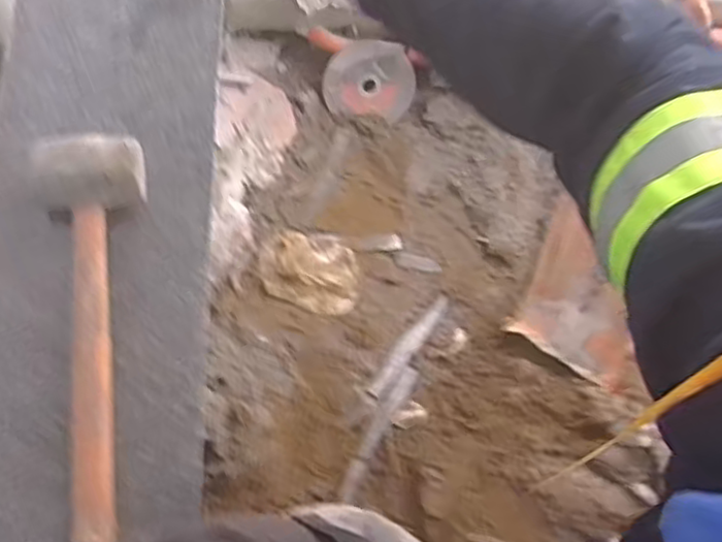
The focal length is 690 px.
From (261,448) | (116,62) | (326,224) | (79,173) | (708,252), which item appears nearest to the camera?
(708,252)

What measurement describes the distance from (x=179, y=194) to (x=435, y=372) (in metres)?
0.35

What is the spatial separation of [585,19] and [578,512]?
487 millimetres

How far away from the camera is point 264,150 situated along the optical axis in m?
0.79

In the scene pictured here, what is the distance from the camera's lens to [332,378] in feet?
2.52

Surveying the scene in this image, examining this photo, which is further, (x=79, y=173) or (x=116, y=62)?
(x=116, y=62)

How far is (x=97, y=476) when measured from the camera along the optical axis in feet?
1.74

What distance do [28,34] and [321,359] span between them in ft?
1.51

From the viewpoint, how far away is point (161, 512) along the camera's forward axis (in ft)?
1.81

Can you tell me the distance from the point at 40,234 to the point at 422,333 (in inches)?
17.05

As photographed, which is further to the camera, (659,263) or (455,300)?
(455,300)

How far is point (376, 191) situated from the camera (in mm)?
823

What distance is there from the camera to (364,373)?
78.1cm

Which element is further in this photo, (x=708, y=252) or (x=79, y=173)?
(x=79, y=173)

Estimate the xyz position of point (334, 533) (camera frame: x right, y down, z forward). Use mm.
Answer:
(-20, 165, 455)

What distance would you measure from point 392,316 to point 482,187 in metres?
0.18

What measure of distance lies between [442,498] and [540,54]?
487 millimetres

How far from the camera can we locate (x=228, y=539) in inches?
15.48

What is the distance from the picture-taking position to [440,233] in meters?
0.83

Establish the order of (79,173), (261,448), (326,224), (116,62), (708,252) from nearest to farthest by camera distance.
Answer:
(708,252), (79,173), (116,62), (261,448), (326,224)

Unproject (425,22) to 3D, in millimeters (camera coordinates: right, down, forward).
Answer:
(35, -141, 395)

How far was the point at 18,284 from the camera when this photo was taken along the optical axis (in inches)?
21.97

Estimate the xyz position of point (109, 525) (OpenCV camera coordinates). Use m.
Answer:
(-0.197, 0.200, 0.527)
